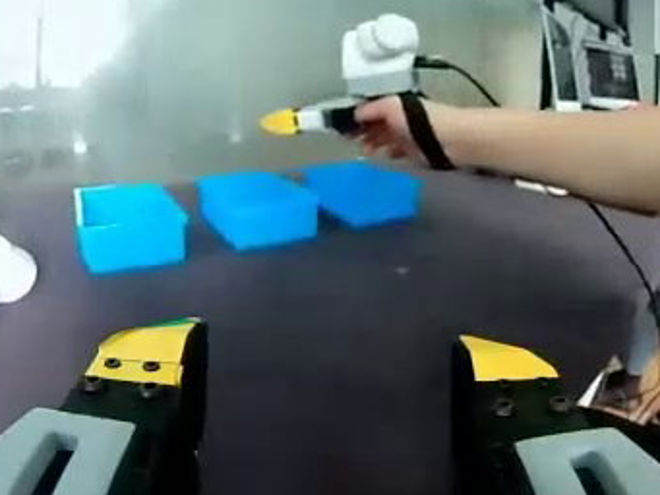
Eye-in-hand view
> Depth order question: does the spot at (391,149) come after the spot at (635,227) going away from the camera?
No.
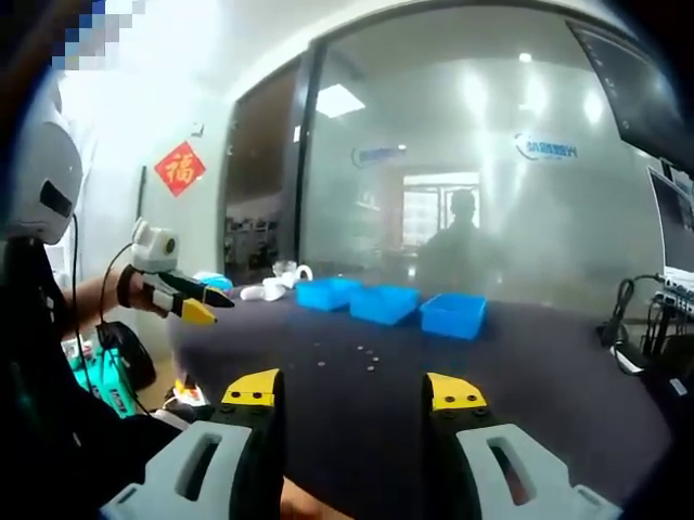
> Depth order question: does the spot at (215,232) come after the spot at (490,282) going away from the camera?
Yes.
